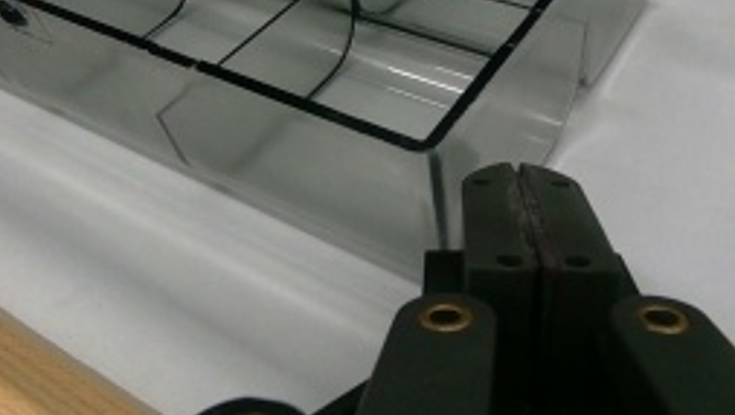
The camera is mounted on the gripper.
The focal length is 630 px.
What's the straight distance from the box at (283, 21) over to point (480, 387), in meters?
0.106 meters

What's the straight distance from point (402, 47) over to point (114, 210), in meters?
0.080 meters

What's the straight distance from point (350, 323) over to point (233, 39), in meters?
0.099 meters

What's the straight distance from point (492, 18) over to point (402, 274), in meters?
0.087 meters

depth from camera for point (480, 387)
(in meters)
0.057 meters

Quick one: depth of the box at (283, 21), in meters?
0.142 meters

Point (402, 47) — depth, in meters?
0.168 meters

